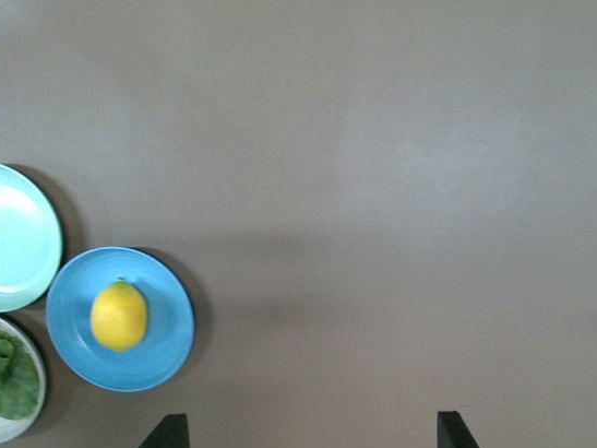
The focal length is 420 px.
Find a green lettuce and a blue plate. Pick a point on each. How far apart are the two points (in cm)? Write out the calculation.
Green lettuce: pixel (13, 370), depth ≈ 57.5 cm
Blue plate: pixel (144, 366), depth ≈ 57.0 cm
Gap in the image plane ≈ 18.3 cm
Depth gap = 57.5 − 57.0 = 0.5 cm
Total distance = √(gap in the image plane² + depth gap²) = √(18.3² + 0.5²) = 18.3 cm
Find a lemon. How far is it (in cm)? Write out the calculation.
Location: (119, 311)
Opposite edges: (97, 295), (140, 339)
Span in pixels = √((140 − 97)² + (339 − 295)²) = 62 px
Real span ≈ 7.4 cm
Depth = focal length × real span / span in pixels = 420 × 7.4 / 62 = 50.1 cm
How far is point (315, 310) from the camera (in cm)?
56.1
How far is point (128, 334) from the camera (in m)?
0.520
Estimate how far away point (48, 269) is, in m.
0.554
